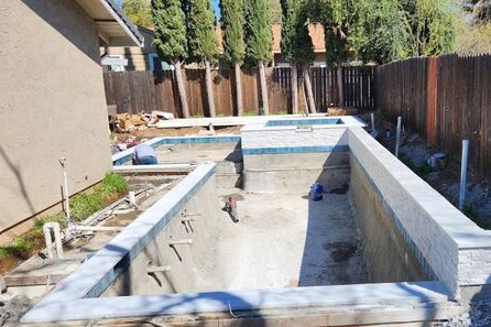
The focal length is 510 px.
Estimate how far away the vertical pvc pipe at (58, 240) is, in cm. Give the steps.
Opposite edges: (56, 222), (60, 258)
Actual size ≈ 38.2 cm
Apparent size = sqrt((60 - 56)^2 + (258 - 222)^2) = 36 px
Depth = focal length * actual size / apparent size = 510 * 38.2 / 36 = 541.2 cm
